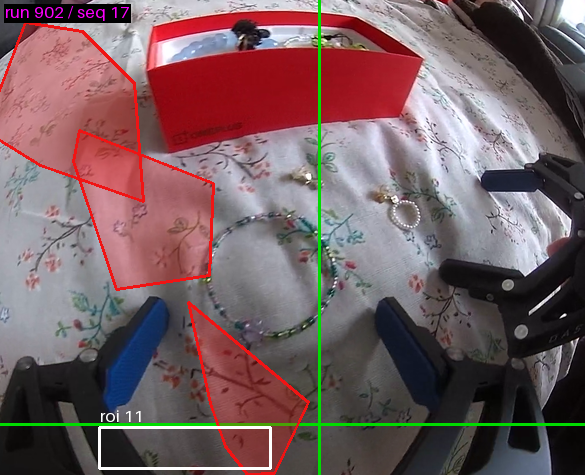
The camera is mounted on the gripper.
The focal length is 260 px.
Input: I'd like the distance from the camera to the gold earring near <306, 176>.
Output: 14.4 centimeters
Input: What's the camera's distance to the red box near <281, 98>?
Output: 13.5 centimeters
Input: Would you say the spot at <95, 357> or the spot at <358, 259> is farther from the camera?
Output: the spot at <358, 259>
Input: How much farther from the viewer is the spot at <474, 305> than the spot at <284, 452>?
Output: 4.0 centimeters
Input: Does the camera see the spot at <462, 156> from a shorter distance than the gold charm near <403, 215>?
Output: no
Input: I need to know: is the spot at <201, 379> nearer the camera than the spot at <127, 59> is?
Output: yes
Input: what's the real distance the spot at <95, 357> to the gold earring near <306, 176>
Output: 13.3 centimeters
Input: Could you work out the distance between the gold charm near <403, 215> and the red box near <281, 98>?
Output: 9.9 centimeters
